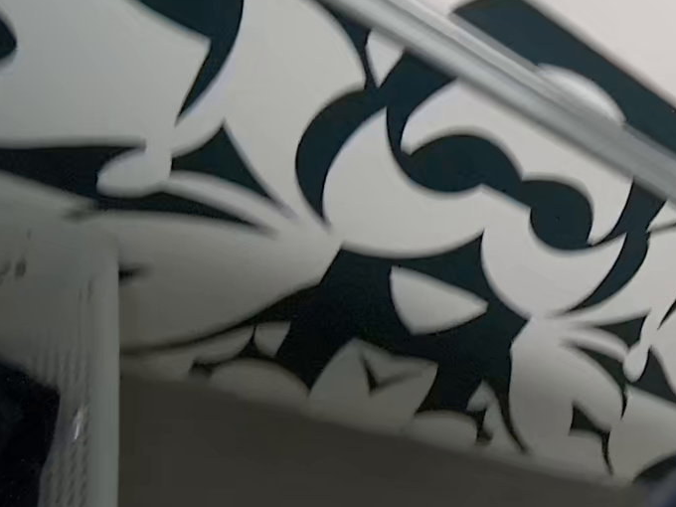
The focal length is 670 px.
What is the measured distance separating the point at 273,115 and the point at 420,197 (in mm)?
146

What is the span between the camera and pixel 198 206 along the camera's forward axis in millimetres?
670

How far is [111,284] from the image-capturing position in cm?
63.3

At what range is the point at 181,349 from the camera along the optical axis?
0.764 m

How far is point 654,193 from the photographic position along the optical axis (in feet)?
2.107

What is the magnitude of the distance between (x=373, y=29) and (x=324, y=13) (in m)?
0.038

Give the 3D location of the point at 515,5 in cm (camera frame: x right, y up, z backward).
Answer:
(14.3, 19.3, -53.2)

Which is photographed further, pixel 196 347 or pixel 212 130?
pixel 196 347

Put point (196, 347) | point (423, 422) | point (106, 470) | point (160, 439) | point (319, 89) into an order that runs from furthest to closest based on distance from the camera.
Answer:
point (423, 422)
point (196, 347)
point (160, 439)
point (319, 89)
point (106, 470)

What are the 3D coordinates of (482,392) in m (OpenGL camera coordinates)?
(0.178, -0.160, -0.819)

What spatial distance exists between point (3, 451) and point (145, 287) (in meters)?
0.212

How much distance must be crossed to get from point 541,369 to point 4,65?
58.1 cm

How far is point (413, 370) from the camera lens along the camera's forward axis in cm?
79.4

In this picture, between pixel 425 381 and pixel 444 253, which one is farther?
pixel 425 381

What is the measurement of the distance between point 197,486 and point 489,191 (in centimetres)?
35.5

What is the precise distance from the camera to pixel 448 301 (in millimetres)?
734

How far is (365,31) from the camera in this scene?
563mm

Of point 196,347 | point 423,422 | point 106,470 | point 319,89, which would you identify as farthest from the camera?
point 423,422

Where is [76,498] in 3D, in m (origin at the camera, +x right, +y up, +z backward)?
(-0.156, -0.148, -0.521)

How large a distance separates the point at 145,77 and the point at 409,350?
366 millimetres

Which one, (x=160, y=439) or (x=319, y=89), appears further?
(x=160, y=439)

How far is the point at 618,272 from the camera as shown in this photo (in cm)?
70.9

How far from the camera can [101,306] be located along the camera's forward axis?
2.016 ft
